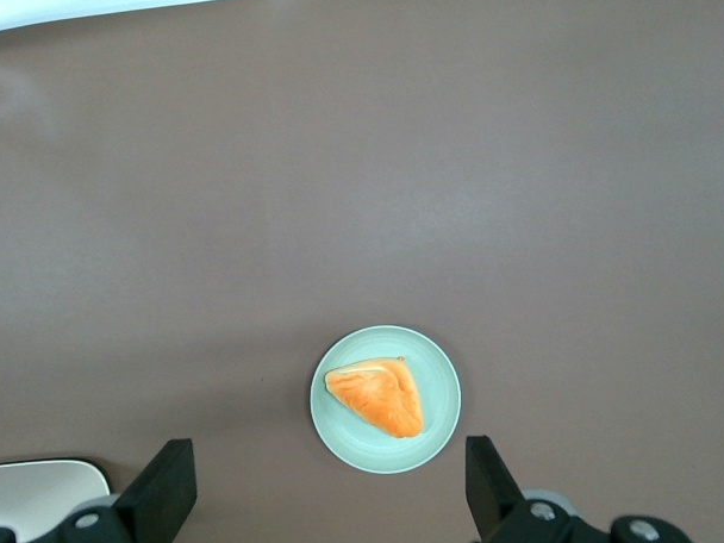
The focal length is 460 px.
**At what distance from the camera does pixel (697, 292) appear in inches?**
About 25.0 inches

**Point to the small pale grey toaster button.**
I don't see the small pale grey toaster button anywhere in the frame.

